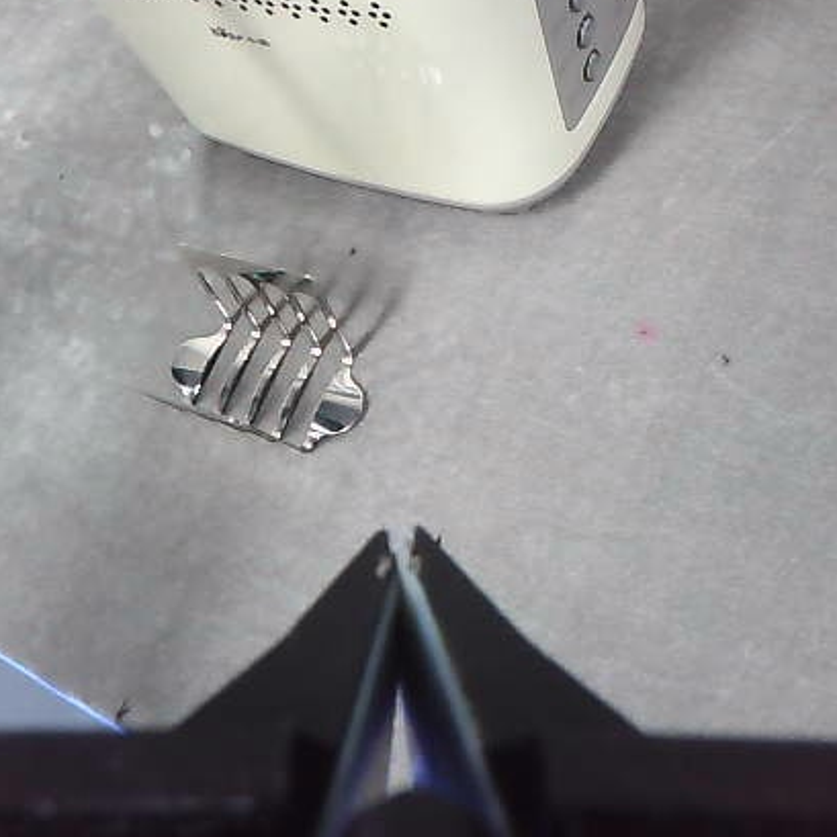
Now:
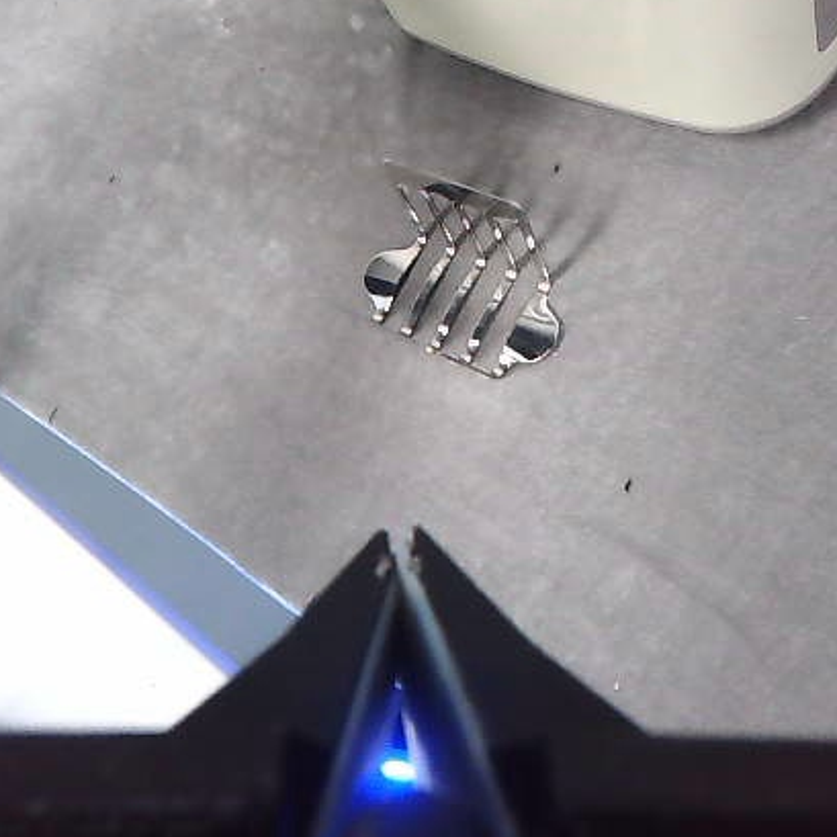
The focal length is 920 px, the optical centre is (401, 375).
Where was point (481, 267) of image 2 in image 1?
[287, 346]
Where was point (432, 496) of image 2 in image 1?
[247, 577]
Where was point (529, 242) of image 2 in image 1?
[330, 321]
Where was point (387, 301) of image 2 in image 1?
[195, 389]
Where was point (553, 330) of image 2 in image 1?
[358, 401]
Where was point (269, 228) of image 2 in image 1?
[71, 326]
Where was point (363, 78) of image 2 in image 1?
[163, 180]
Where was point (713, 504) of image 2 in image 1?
[517, 551]
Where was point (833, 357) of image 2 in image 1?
[611, 401]
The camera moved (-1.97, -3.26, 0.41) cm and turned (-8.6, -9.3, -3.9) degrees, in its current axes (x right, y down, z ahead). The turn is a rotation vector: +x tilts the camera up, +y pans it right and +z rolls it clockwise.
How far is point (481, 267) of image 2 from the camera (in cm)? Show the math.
Same point in image 1: (287, 346)
Lens distortion: small
Without the rotation = (287, 346) rotated by (8.6, 9.3, 3.9) degrees = (443, 204)
Parallax in y = 204 - 267 = -63 px
Pixels from centre = 204 - 375 = -171 px
Depth = (focal length × move down - pixels from centre × move ahead) / parallax = (920 × (-3.26) - (-171) × 0.41) / (-63) = (-2999.2 - (-70.11)) / (-63) = -2929.09 / (-63) = 46.5 cm
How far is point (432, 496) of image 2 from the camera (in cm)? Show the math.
Same point in image 1: (247, 577)
Lens distortion: small
Without the rotation = (247, 577) rotated by (8.6, 9.3, 3.9) degrees = (391, 428)
Parallax in y = 428 - 496 = -68 px
Pixels from centre = 428 - 375 = 53 px
Depth = (focal length × move down - pixels from centre × move ahead) / parallax = (920 × (-3.26) - 53 × 0.41) / (-68) = (-2999.2 - 21.73) / (-68) = -3020.93 / (-68) = 44.4 cm
